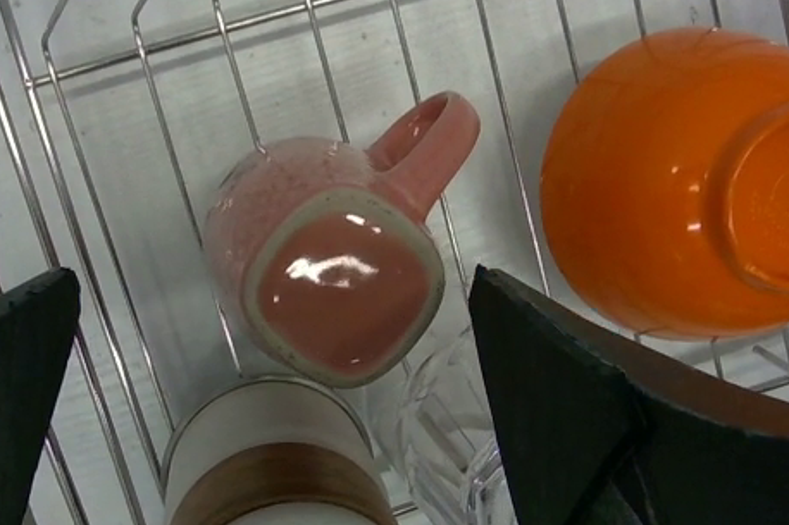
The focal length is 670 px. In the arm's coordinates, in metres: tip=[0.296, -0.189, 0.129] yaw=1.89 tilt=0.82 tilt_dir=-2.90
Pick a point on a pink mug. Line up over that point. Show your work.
Pink mug: pixel (329, 259)
Spot straight below the gripper: (267, 311)
Gap right in the picture ≈ 0.014 m
Gap up in the picture ≈ 0.012 m
Picture right, in the arm's axes = (cos(yaw), sin(yaw)) = (cos(1.89), sin(1.89)) = (-0.314, 0.949)
Picture up, in the arm's axes = (-sin(yaw), cos(yaw)) = (-0.949, -0.314)
Move = gap right × picture right + gap up × picture up = 0.014 × (-0.314, 0.949) + 0.012 × (-0.949, -0.314) = (-0.016, 0.010) m
Target = tip + move = (0.296, -0.189) + (-0.016, 0.010) = (0.280, -0.179) m
Distance to move = √((-0.016)² + 0.010²) = 0.019 m
Lined up to begin with (within 0.02 m)? 0.019 < 0.02, so yes
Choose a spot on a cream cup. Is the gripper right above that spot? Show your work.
Cream cup: pixel (291, 508)
Spot straight below the gripper: (267, 311)
Gap right in the picture ≈ 0.006 m
Gap up in the picture ≈ -0.051 m
Picture right, in the arm's axes = (cos(yaw), sin(yaw)) = (cos(1.89), sin(1.89)) = (-0.314, 0.949)
Picture up, in the arm's axes = (-sin(yaw), cos(yaw)) = (-0.949, -0.314)
Move = gap right × picture right + gap up × picture up = 0.006 × (-0.314, 0.949) + (-0.051) × (-0.949, -0.314) = (0.047, 0.022) m
Target = tip + move = (0.296, -0.189) + (0.047, 0.022) = (0.343, -0.167) m
Distance to move = √(0.047² + 0.022²) = 0.052 m
Lined up (within 0.02 m)? 0.052 ≥ 0.02, so no
